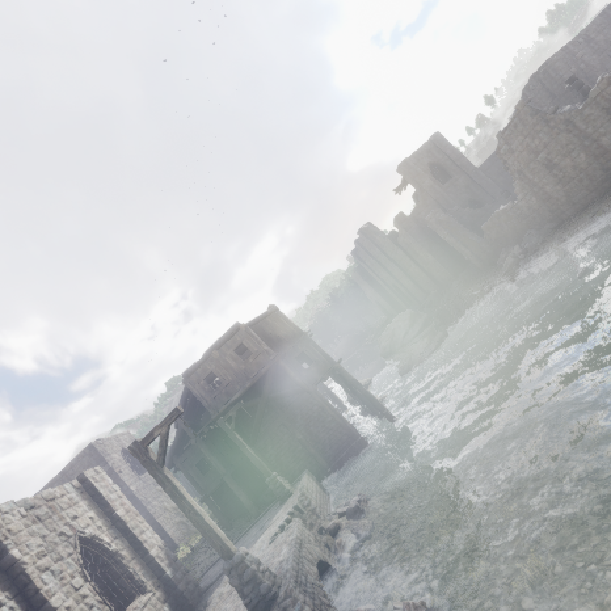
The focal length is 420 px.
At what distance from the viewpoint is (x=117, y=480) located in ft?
105

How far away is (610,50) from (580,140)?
1645cm

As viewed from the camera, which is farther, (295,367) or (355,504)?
(295,367)

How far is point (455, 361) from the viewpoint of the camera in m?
25.2

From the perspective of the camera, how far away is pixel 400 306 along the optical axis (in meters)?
67.9

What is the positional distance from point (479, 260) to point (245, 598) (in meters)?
35.1

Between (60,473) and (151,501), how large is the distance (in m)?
7.20

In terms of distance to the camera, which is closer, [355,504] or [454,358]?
[355,504]

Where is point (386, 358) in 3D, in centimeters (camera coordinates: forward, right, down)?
(4686, 912, 604)

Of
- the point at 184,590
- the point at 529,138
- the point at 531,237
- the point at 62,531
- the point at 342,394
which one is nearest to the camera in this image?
the point at 62,531

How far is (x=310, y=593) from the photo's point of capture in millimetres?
9496

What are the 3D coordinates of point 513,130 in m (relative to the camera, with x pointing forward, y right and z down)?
(25.81, 12.83, -10.74)

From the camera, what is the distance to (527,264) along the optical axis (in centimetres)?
2854

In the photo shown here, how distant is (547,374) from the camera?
13.1 meters

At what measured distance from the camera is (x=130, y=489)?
31.9 m

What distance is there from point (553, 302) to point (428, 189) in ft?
92.1

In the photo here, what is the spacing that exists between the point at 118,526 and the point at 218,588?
4456 mm

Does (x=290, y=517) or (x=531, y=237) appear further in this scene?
(x=531, y=237)

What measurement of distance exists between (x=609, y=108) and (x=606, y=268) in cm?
931

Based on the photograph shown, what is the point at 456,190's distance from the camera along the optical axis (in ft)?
147

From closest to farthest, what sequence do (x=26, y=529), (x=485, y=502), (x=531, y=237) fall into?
1. (x=485, y=502)
2. (x=26, y=529)
3. (x=531, y=237)

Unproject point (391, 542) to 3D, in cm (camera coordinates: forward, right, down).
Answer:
(1142, 239, 657)

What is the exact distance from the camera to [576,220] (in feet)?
83.4
